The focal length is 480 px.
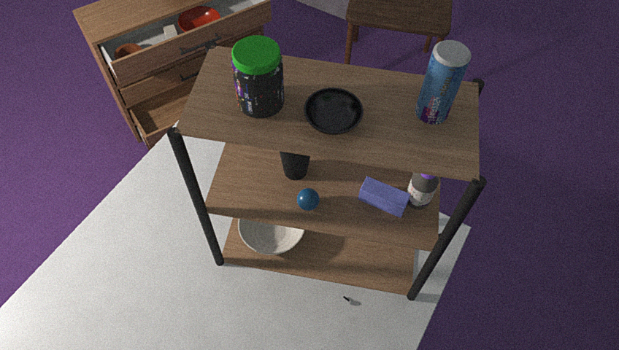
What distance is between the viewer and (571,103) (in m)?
2.38

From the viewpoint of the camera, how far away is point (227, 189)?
3.272 ft

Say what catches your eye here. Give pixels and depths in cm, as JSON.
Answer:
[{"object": "can", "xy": [441, 81], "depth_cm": 68.5}, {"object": "bowl", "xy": [333, 111], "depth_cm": 77.6}, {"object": "bottle", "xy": [421, 190], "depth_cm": 91.8}, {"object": "block", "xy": [384, 196], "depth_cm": 94.7}]

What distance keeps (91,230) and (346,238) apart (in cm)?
65.0

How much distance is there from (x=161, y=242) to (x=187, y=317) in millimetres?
209

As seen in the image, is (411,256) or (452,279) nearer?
(411,256)

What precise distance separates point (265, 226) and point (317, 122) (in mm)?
533

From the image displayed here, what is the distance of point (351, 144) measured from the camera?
745mm

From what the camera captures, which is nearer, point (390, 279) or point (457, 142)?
point (457, 142)

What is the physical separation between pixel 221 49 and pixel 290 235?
534 mm

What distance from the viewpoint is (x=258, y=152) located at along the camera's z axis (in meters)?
1.05

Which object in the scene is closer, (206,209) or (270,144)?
(270,144)

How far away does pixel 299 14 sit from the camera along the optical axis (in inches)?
106.85

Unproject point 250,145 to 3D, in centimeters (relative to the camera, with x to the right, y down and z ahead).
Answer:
(-9.2, -4.6, 74.4)

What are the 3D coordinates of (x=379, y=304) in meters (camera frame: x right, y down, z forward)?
(0.165, 0.306, 1.138)

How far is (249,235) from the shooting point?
1.21 metres

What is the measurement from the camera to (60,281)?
3.791ft

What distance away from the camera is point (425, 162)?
72.9cm
